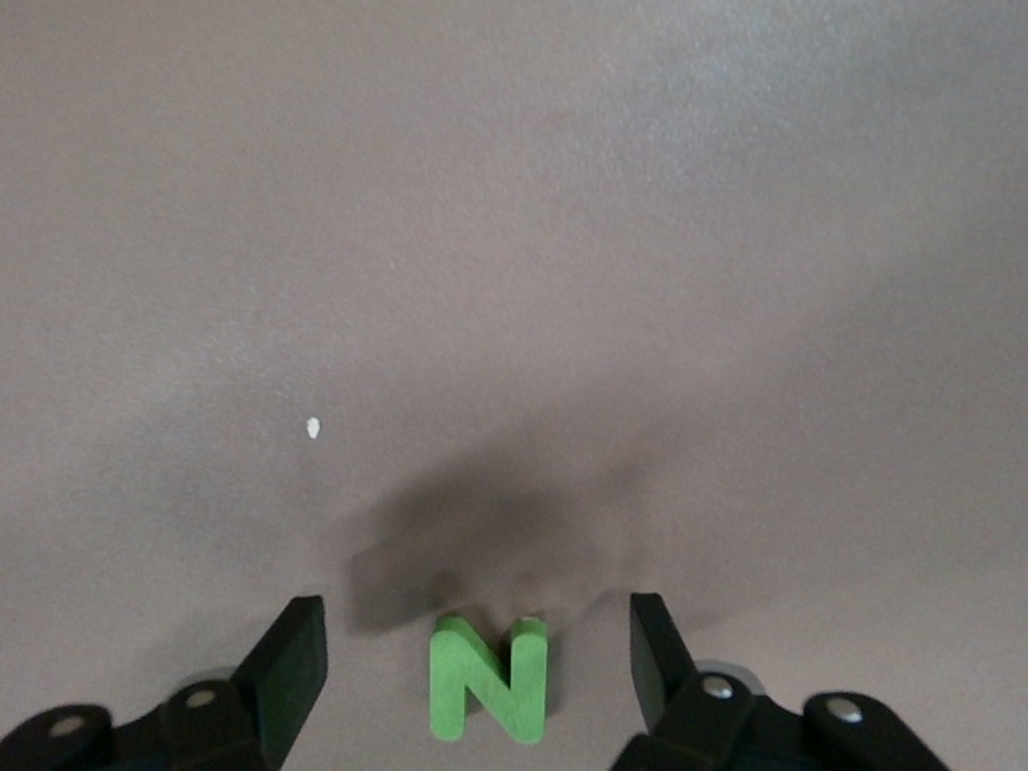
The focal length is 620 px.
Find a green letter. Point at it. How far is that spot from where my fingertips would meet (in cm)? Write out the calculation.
Where the fingertips would meet: pixel (476, 614), depth ~ 16.4 cm
Green letter: pixel (461, 662), depth ~ 15.6 cm
Forward = object depth - fingertip depth = 15.6 - 16.4 = -0.8 cm
Right of the fingertips ~ -0.3 cm
Down from the fingertips ~ 0.9 cm
Straight-line distance = sqrt(forward**2 + right**2 + down**2) = sqrt((-0.8)**2 + (-0.3)**2 + 0.9**2) = 1.2 cm
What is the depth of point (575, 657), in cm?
16.3
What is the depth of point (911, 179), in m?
0.140
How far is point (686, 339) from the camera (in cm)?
14.8
